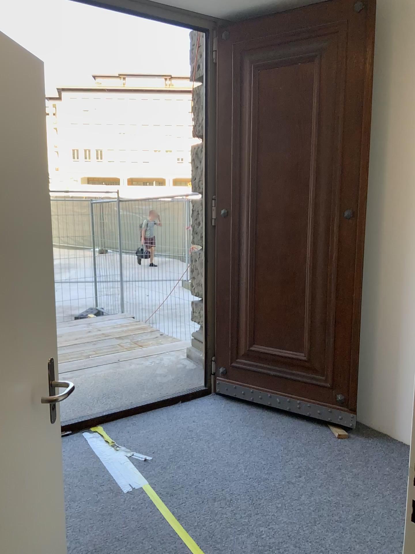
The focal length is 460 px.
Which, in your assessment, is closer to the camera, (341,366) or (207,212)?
(341,366)

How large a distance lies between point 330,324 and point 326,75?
1.65 m

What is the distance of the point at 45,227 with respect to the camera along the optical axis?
1.41 meters

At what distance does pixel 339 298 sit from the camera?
10.3 feet

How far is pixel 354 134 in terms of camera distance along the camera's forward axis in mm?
2975

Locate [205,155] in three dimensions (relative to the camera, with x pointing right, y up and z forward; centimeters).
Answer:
(-1, 92, 370)

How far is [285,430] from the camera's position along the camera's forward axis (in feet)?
10.6

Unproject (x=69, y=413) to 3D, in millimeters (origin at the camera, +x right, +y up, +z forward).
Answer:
(-1001, -1036, 3359)

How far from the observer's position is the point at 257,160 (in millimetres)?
3355

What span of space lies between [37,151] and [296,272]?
232cm

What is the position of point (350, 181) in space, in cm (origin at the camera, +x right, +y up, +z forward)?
(94, 58, 302)

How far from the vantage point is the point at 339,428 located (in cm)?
319

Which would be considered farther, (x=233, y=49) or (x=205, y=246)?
(x=205, y=246)

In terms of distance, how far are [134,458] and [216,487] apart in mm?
570

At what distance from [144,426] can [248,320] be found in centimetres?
108

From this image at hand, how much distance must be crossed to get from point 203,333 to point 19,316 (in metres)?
2.74

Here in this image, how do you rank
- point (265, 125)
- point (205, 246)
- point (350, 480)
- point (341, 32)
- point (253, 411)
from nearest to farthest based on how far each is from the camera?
point (350, 480), point (341, 32), point (265, 125), point (253, 411), point (205, 246)

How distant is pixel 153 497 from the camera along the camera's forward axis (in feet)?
6.23

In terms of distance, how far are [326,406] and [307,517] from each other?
1064 millimetres

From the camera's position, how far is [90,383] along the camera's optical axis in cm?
396

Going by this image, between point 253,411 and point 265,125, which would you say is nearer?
point 265,125

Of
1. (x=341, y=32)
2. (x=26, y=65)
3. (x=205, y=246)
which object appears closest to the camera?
(x=26, y=65)

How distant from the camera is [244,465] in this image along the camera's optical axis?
9.20 ft
